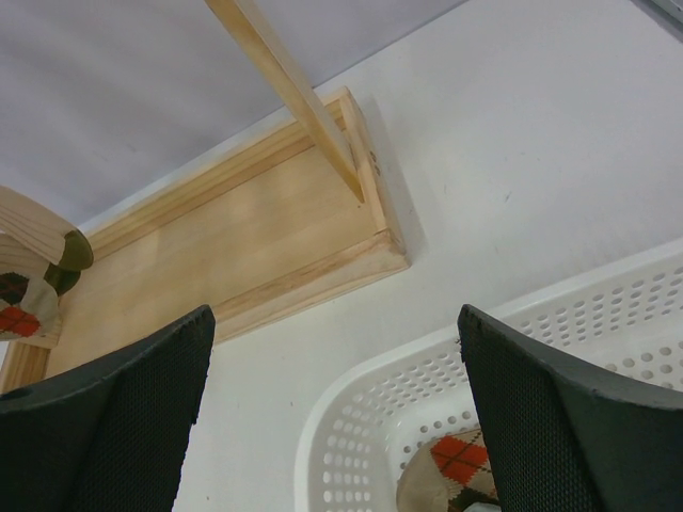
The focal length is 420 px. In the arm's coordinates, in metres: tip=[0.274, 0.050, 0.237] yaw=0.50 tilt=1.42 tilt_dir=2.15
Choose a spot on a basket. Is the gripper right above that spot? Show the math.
Basket: pixel (615, 315)
Where the gripper would land: (470, 415)
Error right in the image ≈ 0.111 m
Error up in the image ≈ 0.047 m
Image right, in the arm's axes = (cos(yaw), sin(yaw)) = (cos(0.50), sin(0.50)) = (0.878, 0.479)
Image up, in the arm's axes = (-sin(yaw), cos(yaw)) = (-0.479, 0.878)
Move = error right * image right + error up * image up = 0.111 * (0.878, 0.479) + 0.047 * (-0.479, 0.878) = (0.075, 0.094) m
Target = tip + move = (0.274, 0.050) + (0.075, 0.094) = (0.349, 0.144) m
Distance to move = sqrt(0.075^2 + 0.094^2) = 0.120 m
Lined up (within 0.02 m)? 0.120 >= 0.02, so no
